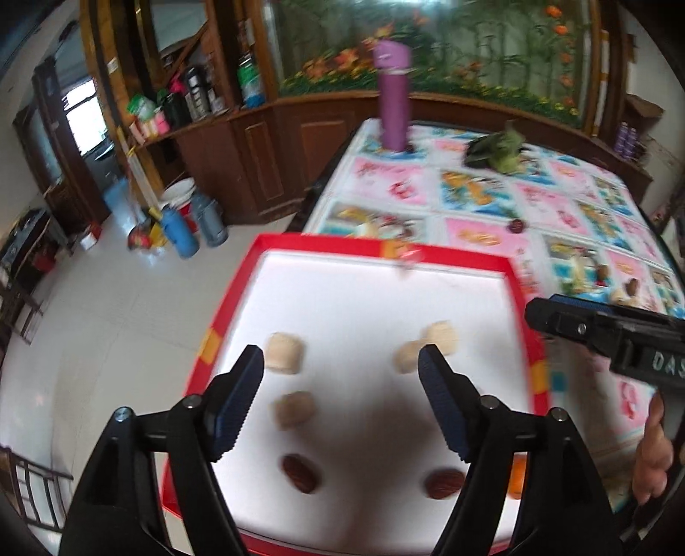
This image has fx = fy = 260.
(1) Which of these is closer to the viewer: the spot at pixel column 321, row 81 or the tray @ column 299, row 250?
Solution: The tray @ column 299, row 250, by the look of it.
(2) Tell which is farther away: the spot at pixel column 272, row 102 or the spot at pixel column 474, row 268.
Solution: The spot at pixel column 272, row 102 sits farther back.
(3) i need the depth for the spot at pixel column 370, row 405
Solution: 6.7 inches or so.
